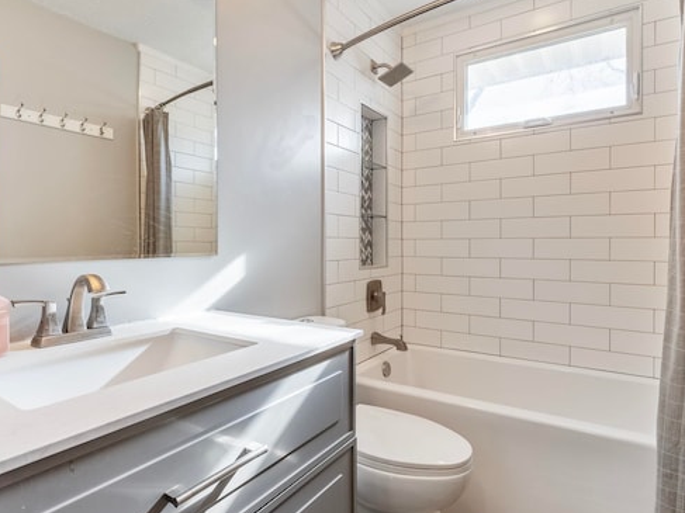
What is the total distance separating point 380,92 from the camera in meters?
2.39

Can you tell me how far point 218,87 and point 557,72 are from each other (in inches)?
70.4

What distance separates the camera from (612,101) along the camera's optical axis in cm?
210

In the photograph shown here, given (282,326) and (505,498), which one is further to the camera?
(505,498)

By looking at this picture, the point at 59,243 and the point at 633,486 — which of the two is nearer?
the point at 59,243

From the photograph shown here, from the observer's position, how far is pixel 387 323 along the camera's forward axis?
8.21 ft

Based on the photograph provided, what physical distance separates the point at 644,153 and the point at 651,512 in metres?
1.49

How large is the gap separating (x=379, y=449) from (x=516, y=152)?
5.54 ft

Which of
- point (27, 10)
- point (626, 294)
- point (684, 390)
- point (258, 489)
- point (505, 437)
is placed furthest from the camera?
point (626, 294)

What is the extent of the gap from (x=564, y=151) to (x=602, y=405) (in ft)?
4.13

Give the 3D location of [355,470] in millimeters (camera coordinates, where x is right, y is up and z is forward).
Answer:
(30, -541, 1093)

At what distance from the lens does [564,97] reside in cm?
222

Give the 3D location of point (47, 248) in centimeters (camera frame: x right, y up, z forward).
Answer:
(-71, 2, 99)

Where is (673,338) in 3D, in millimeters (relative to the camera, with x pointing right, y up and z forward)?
(988, -243, 1324)

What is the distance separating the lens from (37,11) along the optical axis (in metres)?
0.98

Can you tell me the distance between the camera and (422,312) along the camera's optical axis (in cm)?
261

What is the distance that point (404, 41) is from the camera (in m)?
2.62

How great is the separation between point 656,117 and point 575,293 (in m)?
0.89

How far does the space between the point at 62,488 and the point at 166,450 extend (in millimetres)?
143

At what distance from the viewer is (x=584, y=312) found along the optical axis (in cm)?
219

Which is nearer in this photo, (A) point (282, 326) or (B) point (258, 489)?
(B) point (258, 489)

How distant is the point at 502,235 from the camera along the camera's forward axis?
7.75 feet

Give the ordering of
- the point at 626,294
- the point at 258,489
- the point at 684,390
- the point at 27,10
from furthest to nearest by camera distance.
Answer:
the point at 626,294
the point at 684,390
the point at 27,10
the point at 258,489
